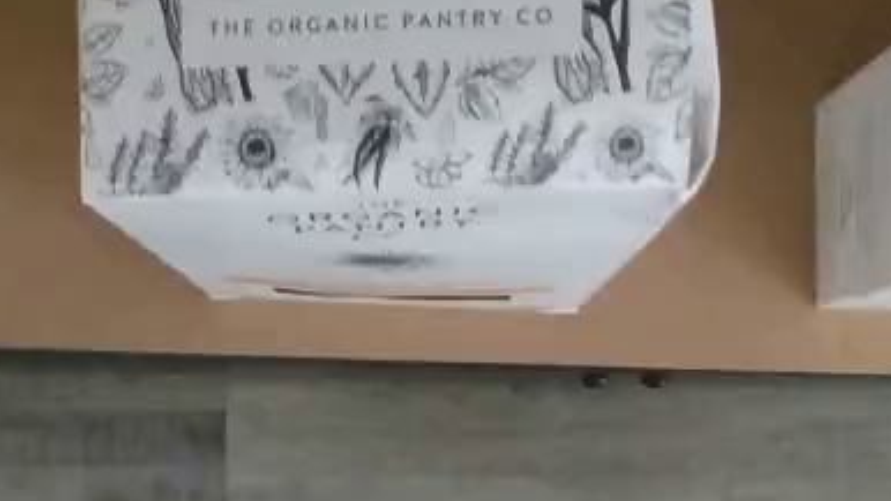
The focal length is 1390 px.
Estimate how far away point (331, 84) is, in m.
0.265
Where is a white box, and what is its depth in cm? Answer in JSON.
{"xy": [388, 68], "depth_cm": 26.4}
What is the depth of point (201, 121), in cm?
26.9
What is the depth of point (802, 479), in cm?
51.1
